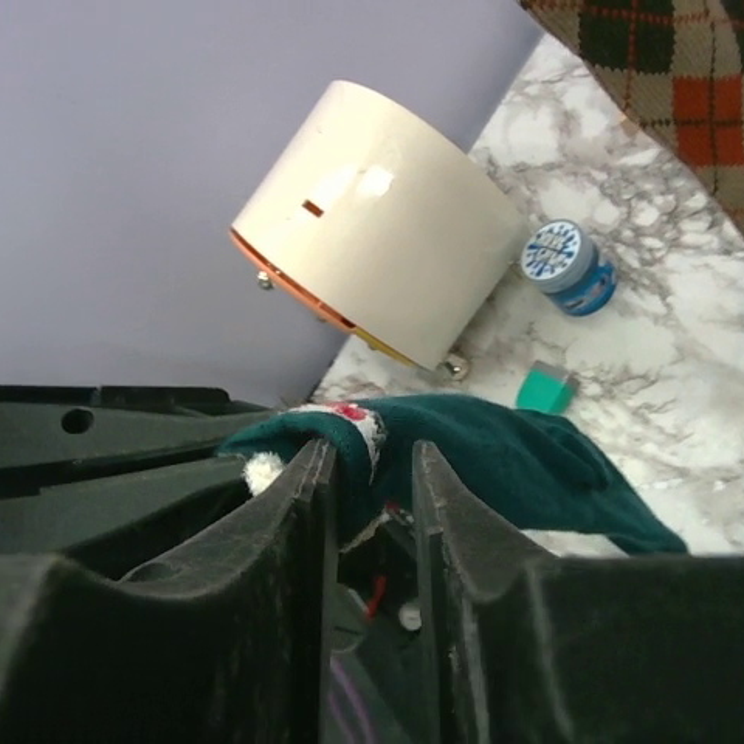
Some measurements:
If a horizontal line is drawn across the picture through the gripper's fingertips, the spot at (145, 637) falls below it.
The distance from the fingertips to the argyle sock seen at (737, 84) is 19 centimeters.
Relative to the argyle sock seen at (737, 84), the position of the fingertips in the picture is lower.
